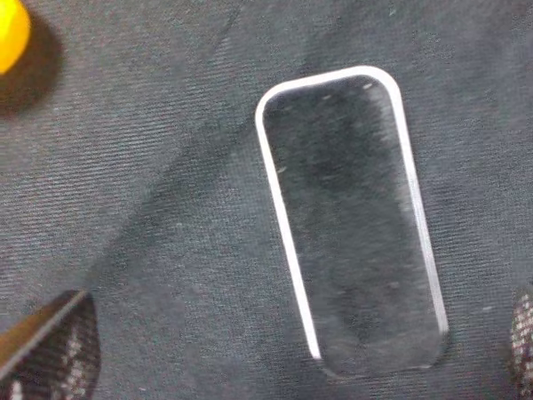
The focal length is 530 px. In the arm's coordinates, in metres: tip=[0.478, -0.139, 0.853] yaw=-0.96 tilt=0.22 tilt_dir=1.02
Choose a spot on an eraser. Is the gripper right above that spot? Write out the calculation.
Eraser: pixel (351, 219)
Going straight down, the gripper lands at: (315, 211)
Error right in the picture ≈ 0.016 m
Error up in the picture ≈ -0.004 m
Picture right, in the arm's axes = (cos(yaw), sin(yaw)) = (cos(-0.96), sin(-0.96)) = (0.574, -0.819)
Picture up, in the arm's axes = (-sin(yaw), cos(yaw)) = (0.819, 0.574)
Move = error right * picture right + error up * picture up = 0.016 * (0.574, -0.819) + (-0.004) * (0.819, 0.574) = (0.006, -0.015) m
Goal = tip + move = (0.478, -0.139) + (0.006, -0.015) = (0.484, -0.154) m
Length of the move = sqrt(0.006^2 + (-0.015)^2) = 0.016 m
Lined up (within 0.02 m)? 0.016 < 0.02, so yes
